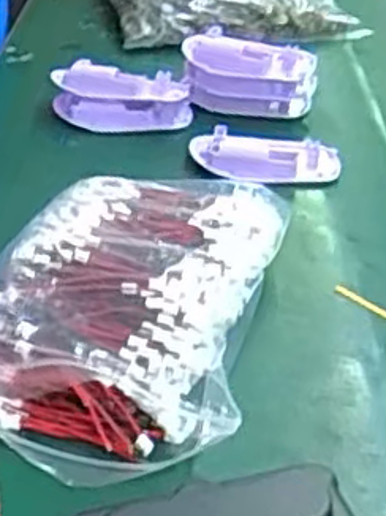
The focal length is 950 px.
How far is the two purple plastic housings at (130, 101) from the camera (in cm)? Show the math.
Edges: (52, 101), (190, 101)
Real span ~ 9.9 cm
Apparent span = 190 - 52 = 138 px
Distance = focal length * real span / apparent span = 950 * 9.9 / 138 = 68.2 cm
